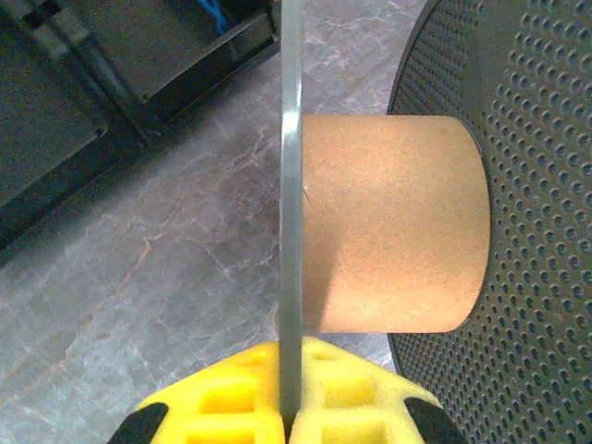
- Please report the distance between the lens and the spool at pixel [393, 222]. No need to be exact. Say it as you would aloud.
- Twelve centimetres
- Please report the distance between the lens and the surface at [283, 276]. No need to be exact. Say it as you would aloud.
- Six centimetres
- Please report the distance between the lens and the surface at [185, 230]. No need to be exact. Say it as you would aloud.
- Twenty-four centimetres
